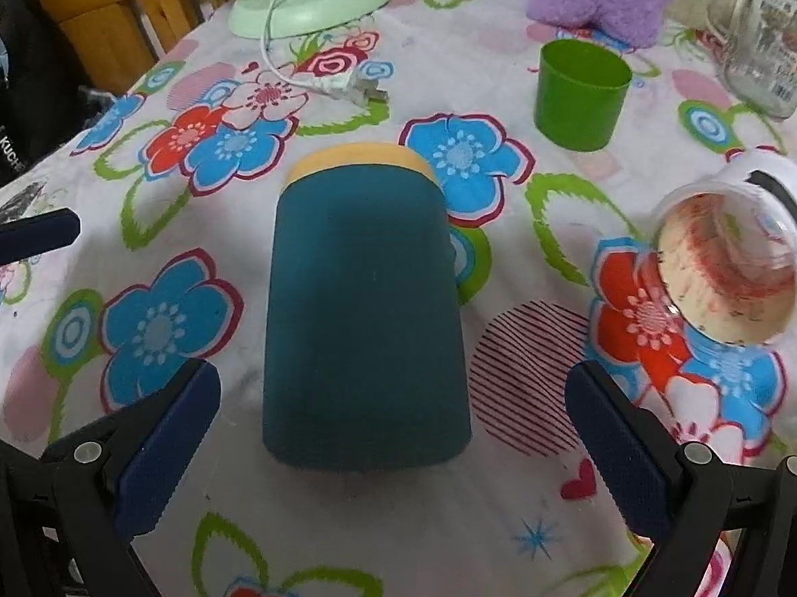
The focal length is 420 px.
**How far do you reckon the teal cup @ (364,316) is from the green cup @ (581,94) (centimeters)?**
15.8 centimeters.

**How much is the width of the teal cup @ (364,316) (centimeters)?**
6.3 centimeters.

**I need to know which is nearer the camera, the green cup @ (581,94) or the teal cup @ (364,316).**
The teal cup.

